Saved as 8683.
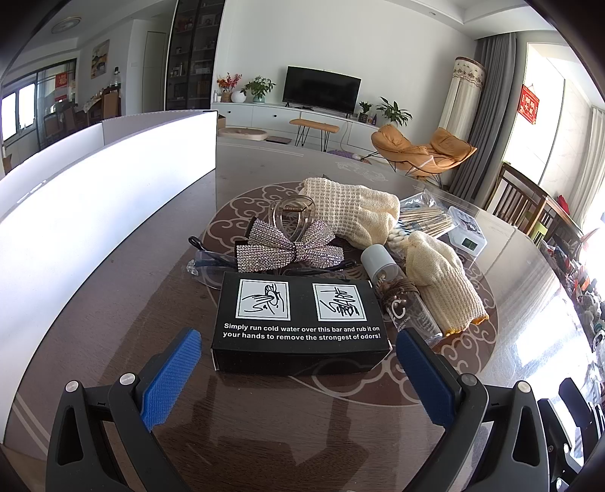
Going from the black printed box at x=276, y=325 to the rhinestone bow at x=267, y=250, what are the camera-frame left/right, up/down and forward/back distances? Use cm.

left: 0.9 cm; up: 4.3 cm; forward: 4.2 cm

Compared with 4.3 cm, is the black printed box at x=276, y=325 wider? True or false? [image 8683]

true

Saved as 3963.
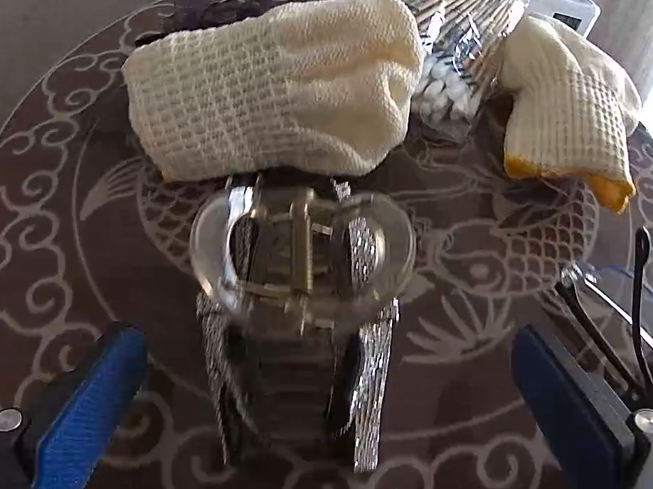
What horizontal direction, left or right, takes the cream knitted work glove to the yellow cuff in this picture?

right

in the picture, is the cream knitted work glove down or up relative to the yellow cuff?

up

